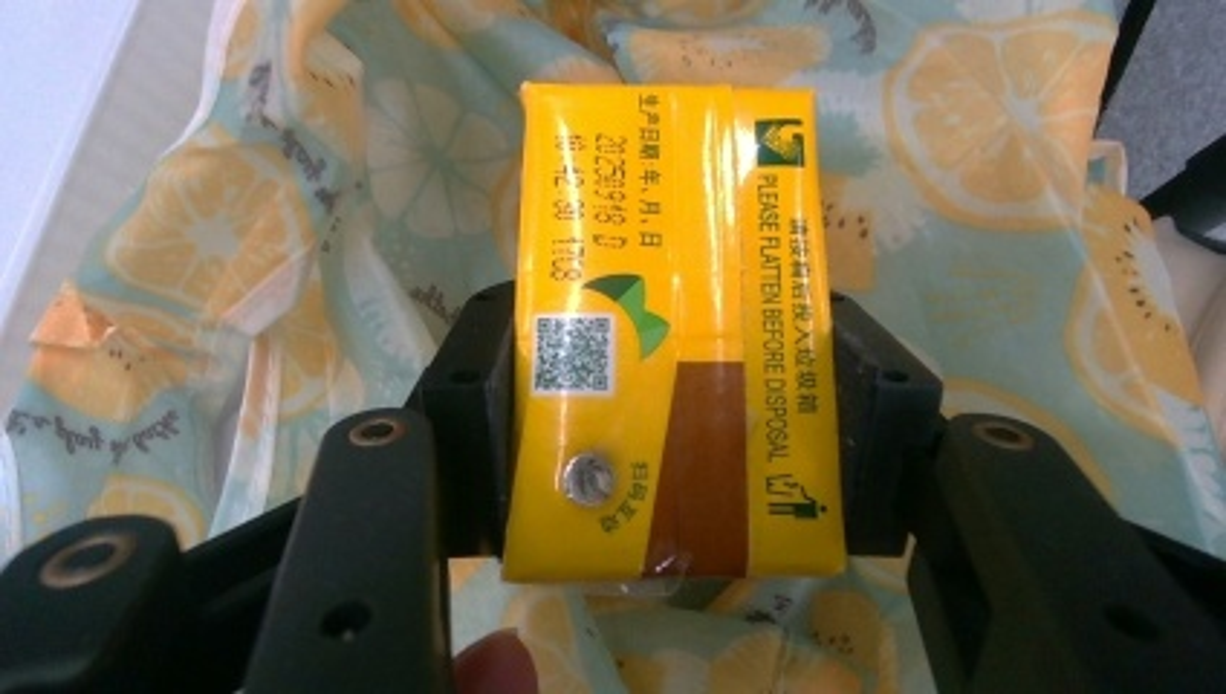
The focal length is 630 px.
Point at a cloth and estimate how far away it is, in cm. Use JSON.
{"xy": [250, 319], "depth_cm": 13.0}
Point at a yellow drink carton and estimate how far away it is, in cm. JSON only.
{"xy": [678, 435], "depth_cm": 8.4}
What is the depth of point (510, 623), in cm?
11.2
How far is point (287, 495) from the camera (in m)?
0.132
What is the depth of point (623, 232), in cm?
9.1
